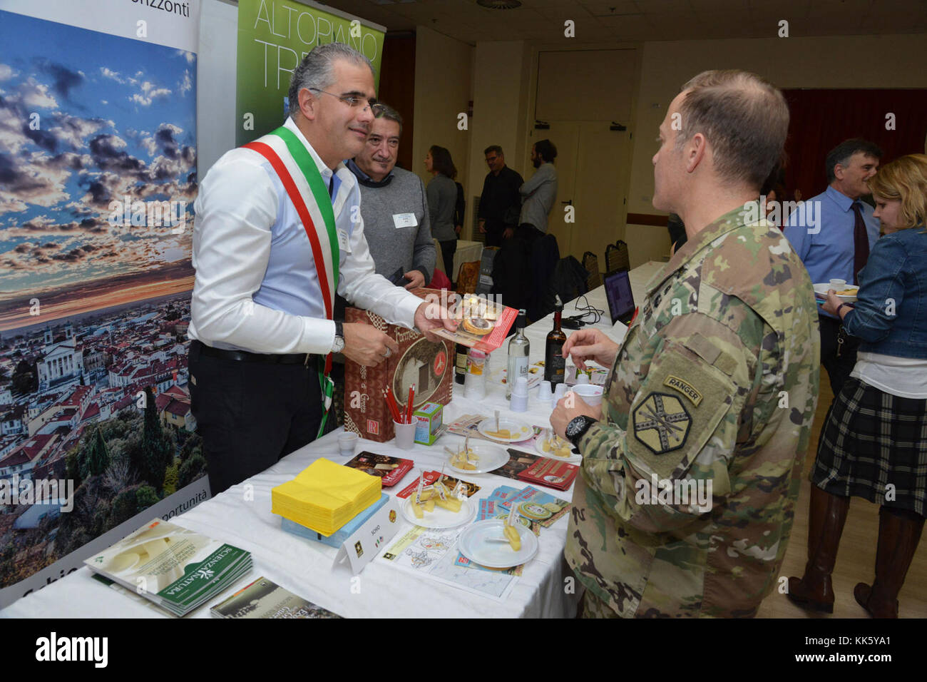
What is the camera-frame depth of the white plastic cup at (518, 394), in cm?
211.9
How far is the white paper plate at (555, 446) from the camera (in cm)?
178.7
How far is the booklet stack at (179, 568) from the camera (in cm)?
115.6
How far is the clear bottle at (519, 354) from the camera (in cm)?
218.6
